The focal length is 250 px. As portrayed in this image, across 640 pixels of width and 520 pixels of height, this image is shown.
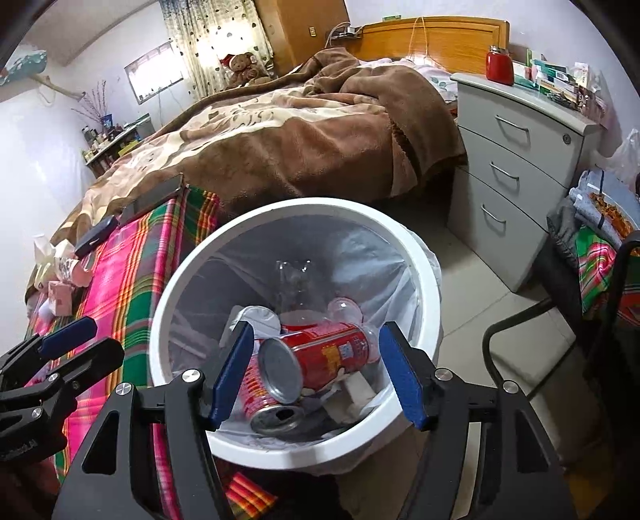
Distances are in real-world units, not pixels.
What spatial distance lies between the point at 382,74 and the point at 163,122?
2426mm

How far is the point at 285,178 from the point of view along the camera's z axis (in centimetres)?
56.6

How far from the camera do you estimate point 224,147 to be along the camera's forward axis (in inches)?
22.43

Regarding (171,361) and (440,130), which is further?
(440,130)

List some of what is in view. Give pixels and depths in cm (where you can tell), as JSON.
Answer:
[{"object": "white bin", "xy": [424, 264], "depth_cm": 16.5}, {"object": "clear plastic bottle", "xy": [295, 288]}]

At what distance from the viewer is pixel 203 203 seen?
44.1 centimetres

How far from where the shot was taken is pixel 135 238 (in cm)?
32.0

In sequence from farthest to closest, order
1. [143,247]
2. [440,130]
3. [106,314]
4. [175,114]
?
[175,114]
[440,130]
[143,247]
[106,314]

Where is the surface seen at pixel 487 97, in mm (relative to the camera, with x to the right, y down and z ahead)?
(426, -411, 384)

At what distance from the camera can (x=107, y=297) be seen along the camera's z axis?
24.4 cm

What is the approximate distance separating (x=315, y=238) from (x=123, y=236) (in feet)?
1.140

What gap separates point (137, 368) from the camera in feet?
0.551

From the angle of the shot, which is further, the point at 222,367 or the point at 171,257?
the point at 171,257

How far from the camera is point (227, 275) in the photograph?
267mm

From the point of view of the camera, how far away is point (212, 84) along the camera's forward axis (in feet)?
6.025

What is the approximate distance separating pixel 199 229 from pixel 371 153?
44.6 cm

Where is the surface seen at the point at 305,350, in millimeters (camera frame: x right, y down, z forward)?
(-6, 59, 164)

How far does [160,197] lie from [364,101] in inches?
24.58
